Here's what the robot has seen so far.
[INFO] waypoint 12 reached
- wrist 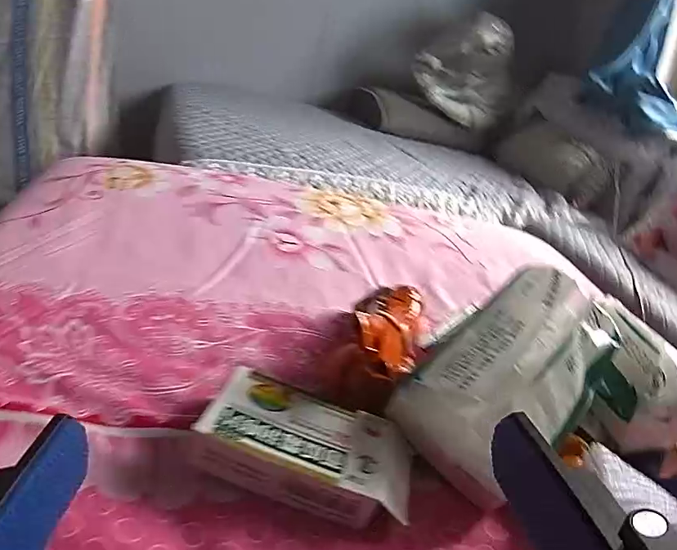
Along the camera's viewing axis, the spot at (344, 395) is 298 mm out.
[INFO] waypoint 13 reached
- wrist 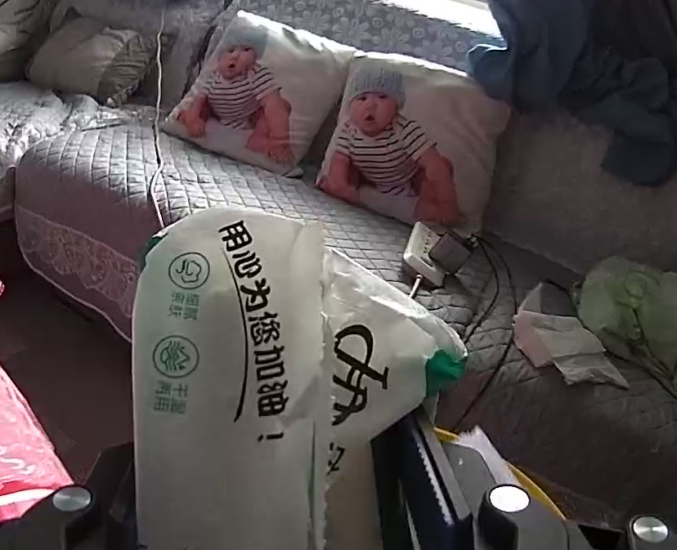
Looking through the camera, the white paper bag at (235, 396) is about 80 mm away.
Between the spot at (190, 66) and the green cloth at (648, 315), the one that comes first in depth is the green cloth at (648, 315).
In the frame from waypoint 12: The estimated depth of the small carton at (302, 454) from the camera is 230 mm.
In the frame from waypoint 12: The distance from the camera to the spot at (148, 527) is 194 mm.
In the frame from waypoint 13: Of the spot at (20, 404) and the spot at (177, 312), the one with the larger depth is the spot at (20, 404).
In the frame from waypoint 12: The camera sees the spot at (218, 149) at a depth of 1100 mm.
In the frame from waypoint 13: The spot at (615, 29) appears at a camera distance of 1077 mm.
